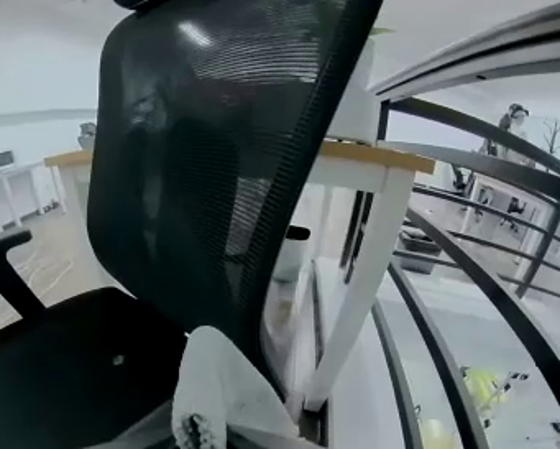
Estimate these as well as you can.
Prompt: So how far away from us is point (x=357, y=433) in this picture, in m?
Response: Approximately 0.520 m.

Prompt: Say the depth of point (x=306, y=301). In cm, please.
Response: Its depth is about 127.9 cm.

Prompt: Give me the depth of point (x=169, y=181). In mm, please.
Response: Roughly 294 mm from the viewpoint.

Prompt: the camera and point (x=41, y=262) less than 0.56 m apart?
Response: No

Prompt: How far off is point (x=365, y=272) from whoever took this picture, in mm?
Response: 504 mm or so.

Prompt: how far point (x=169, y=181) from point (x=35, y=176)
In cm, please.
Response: I'd say 396.3 cm.

